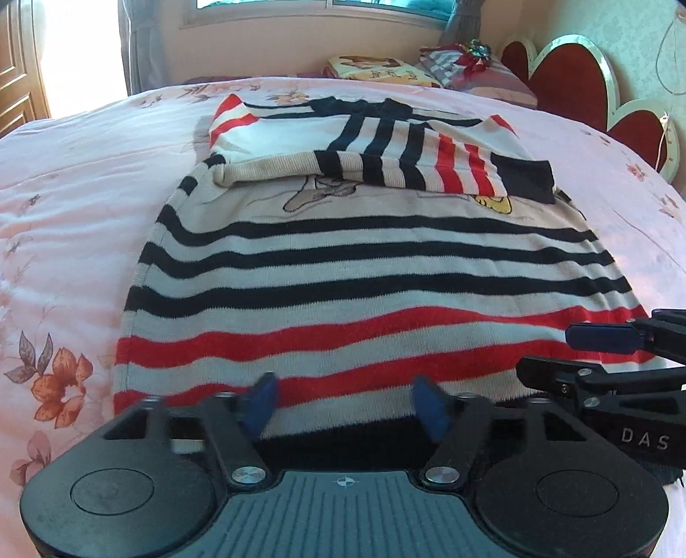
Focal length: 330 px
which is deeper pixel <411, 78> or pixel <185, 287>
Answer in JSON.
=> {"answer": "pixel <411, 78>"}
which is deeper pixel <525, 450> or pixel <343, 59>
Answer in JSON.
=> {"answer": "pixel <343, 59>"}
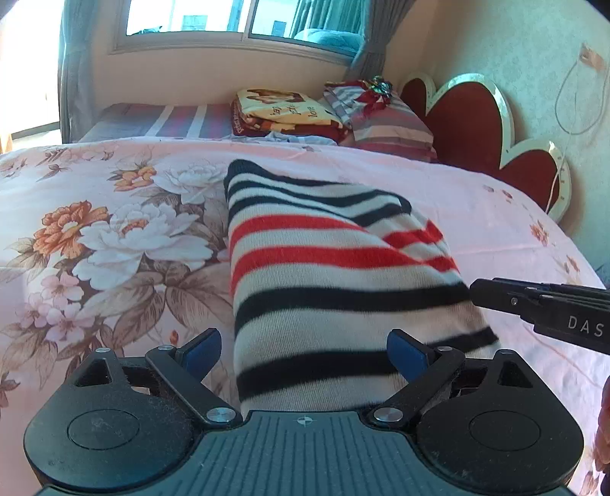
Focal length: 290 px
which is deeper pixel <476, 165> or pixel <509, 151>
Answer in JSON.
=> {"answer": "pixel <476, 165>"}
which is deeper pixel <346, 49> or pixel <490, 62>
Answer in JSON.
=> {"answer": "pixel <346, 49>"}
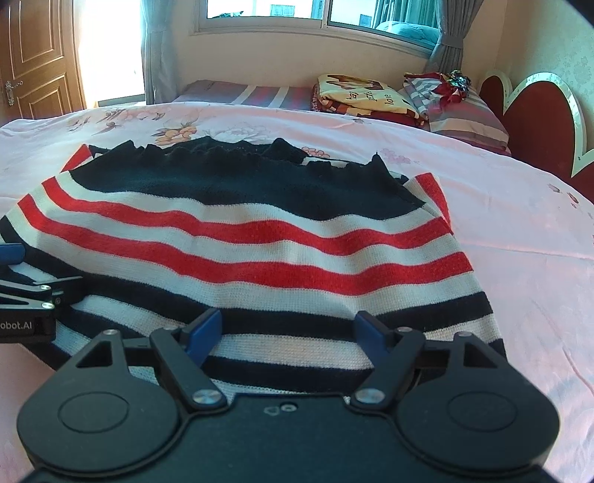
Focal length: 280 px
which is deeper pixel <319, 235> or pixel <376, 60>
Answer in JSON.
=> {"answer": "pixel <376, 60>"}
which is deeper pixel <104, 277> or pixel <501, 296>
Answer in JSON.
=> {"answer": "pixel <501, 296>"}
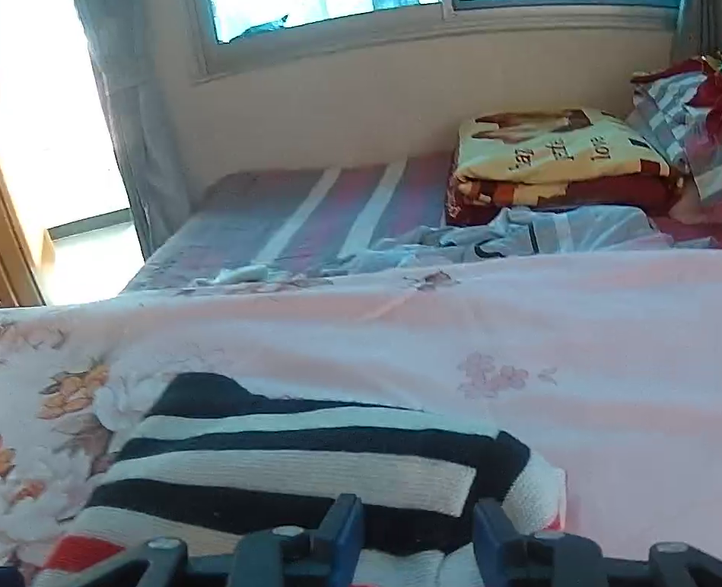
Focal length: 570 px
which is deeper pixel <254, 481> or pixel <213, 102>
Answer in JSON.
=> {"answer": "pixel <213, 102>"}
which is deeper pixel <515, 71> or pixel <559, 387>
Answer in JSON.
=> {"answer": "pixel <515, 71>"}
